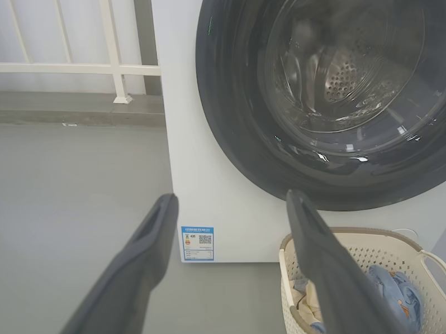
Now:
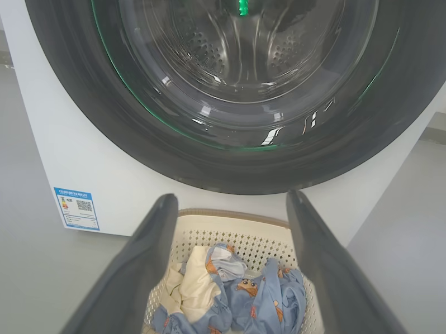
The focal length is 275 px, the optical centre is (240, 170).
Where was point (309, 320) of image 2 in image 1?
[429, 314]
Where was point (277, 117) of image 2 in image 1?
[377, 141]
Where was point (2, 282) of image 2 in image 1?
[145, 318]
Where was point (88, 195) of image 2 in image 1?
[210, 229]
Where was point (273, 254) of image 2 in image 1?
[373, 262]
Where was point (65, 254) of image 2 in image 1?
[188, 286]
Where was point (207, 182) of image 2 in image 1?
[327, 204]
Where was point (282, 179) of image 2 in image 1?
[392, 193]
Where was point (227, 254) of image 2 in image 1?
hidden
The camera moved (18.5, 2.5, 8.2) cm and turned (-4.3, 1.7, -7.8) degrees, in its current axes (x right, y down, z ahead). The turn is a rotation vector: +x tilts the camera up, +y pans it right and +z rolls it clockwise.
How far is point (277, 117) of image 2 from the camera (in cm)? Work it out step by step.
In image 1: (377, 141)
Lens distortion: small
With the camera's turn undone = (377, 141) rotated by (4.3, -1.7, 7.8) degrees = (372, 139)
Shift in x = 372 − 277 = 95 px
Pixels from centre = 372 − 240 = 132 px
Depth = (focal length × move right − pixels from centre × move ahead) ÷ shift = (275 × 18.5 − 132 × 8.2) ÷ 95 = (5087.5 − 1082.4) ÷ 95 = 4005.1 ÷ 95 = 42.2 cm
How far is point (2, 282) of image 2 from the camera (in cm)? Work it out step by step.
In image 1: (145, 318)
Lens distortion: too large to triangulate
Depth by eye ≈ 47.3 cm
